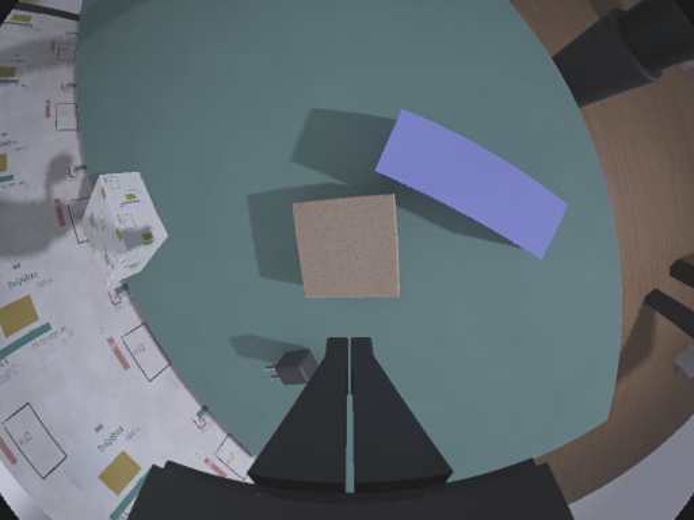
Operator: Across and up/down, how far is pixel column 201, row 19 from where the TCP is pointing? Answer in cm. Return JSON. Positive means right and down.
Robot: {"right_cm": -16.8, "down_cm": -26.9}
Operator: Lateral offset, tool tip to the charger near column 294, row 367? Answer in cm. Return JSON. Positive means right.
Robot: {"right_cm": -5.0}
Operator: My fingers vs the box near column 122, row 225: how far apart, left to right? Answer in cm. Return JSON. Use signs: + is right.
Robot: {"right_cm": -23.4}
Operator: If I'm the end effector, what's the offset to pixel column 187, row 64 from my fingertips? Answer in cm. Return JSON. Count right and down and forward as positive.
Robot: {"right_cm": -17.7, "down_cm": -20.7, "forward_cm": 16.9}
